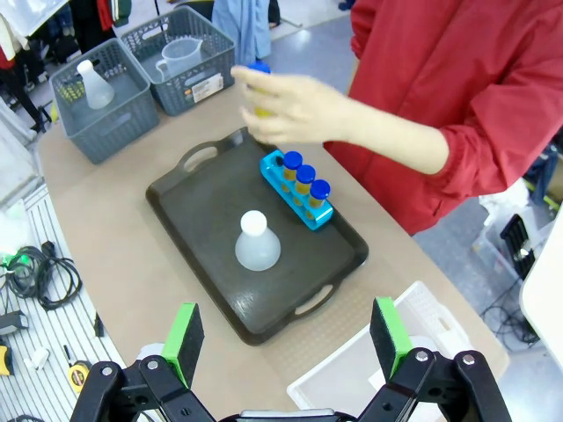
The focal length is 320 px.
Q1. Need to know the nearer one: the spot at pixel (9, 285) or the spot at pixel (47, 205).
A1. spot at pixel (9, 285)

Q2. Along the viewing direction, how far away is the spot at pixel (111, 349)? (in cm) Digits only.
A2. 63.0

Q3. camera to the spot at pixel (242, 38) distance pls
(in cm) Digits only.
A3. 165.6

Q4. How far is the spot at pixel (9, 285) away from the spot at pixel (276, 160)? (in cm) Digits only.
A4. 78.7

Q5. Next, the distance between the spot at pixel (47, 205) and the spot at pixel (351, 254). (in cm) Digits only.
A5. 86.5

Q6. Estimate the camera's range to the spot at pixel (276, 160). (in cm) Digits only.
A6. 62.6

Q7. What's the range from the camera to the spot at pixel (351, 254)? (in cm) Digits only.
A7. 60.0

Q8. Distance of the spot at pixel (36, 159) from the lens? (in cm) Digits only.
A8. 171.6

